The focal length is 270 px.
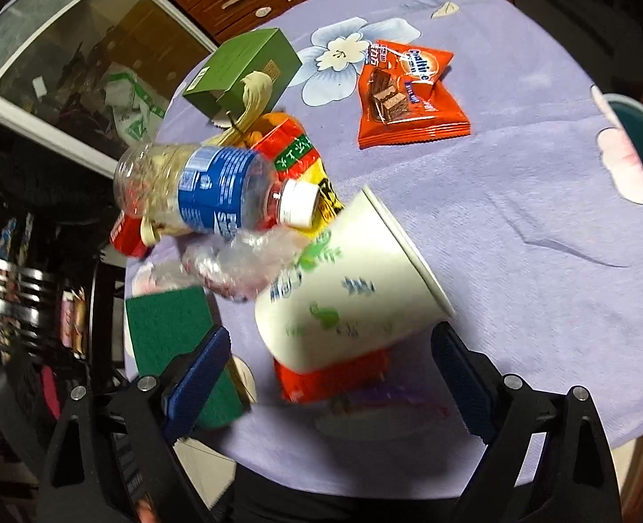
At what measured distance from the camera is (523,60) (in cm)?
14.4

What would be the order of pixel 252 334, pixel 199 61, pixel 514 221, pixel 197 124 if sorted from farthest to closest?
pixel 199 61, pixel 197 124, pixel 252 334, pixel 514 221

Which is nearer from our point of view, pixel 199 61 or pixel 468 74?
pixel 468 74

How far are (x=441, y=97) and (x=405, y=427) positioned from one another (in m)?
0.23

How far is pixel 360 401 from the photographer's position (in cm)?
13.0

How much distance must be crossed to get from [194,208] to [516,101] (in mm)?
254

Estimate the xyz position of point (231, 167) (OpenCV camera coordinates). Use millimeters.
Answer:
(-56, -57, 154)

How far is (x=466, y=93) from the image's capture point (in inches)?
6.56

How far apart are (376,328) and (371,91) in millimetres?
165

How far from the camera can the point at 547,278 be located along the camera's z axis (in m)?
0.12

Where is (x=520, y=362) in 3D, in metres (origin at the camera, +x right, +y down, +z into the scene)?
(0.115, 0.060, 0.119)

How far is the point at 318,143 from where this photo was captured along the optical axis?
0.22m

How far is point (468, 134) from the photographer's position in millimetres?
160

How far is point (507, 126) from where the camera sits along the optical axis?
0.485ft

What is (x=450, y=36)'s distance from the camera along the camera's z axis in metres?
0.18

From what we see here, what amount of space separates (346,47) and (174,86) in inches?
59.90

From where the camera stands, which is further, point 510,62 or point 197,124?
point 197,124

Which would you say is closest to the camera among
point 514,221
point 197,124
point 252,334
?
point 514,221

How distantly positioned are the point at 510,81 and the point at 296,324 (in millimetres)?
248

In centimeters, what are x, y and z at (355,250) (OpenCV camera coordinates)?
(1.3, -0.4, 10.6)

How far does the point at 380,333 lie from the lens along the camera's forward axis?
11.0 cm

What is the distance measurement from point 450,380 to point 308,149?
176mm

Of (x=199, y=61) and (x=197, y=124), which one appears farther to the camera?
(x=199, y=61)
